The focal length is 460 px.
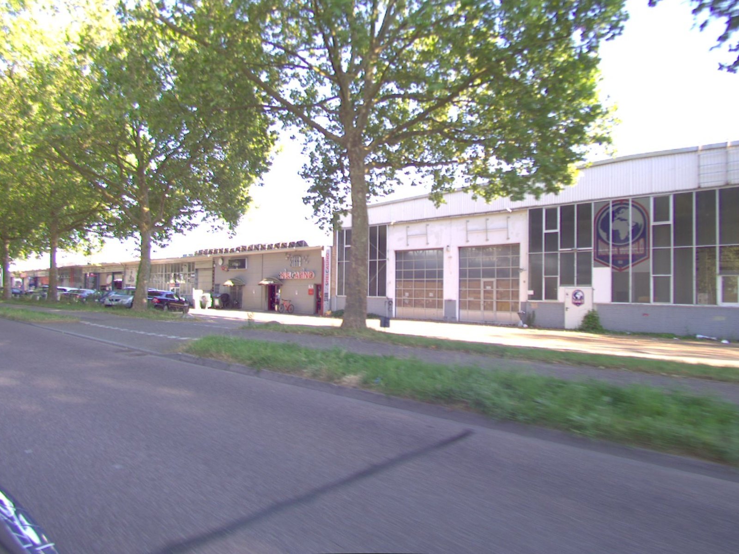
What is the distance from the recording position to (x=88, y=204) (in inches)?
1309

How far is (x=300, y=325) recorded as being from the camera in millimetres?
11716

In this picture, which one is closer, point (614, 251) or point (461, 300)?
point (614, 251)

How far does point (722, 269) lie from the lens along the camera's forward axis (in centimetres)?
1932

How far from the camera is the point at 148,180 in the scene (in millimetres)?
24789

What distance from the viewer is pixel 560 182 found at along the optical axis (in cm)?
2383

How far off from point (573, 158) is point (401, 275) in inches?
792

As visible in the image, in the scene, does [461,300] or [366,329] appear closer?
[366,329]

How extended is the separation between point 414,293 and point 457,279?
3496 mm

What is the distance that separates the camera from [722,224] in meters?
19.4

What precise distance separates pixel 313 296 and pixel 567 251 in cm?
1967

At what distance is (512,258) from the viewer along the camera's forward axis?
26.0 meters

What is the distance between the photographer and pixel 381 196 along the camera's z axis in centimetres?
3195

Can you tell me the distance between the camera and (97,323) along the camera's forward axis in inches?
559

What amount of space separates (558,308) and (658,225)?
594 centimetres

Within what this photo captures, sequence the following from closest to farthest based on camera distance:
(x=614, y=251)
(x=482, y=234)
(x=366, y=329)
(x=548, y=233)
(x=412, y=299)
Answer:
1. (x=366, y=329)
2. (x=614, y=251)
3. (x=548, y=233)
4. (x=482, y=234)
5. (x=412, y=299)

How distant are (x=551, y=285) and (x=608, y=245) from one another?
3.36 meters

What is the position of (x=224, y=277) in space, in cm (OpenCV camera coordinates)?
(-1413, 5, 4510)

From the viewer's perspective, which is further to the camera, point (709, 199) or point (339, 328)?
point (709, 199)

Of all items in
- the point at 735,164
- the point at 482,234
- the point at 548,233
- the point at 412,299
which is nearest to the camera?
the point at 735,164

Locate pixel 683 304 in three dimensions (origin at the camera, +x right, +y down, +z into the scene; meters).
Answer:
(13.87, 1.17, 20.23)

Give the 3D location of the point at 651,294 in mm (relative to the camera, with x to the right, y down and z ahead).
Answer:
(12946, 798, 21048)

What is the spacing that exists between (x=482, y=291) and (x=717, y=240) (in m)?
11.4
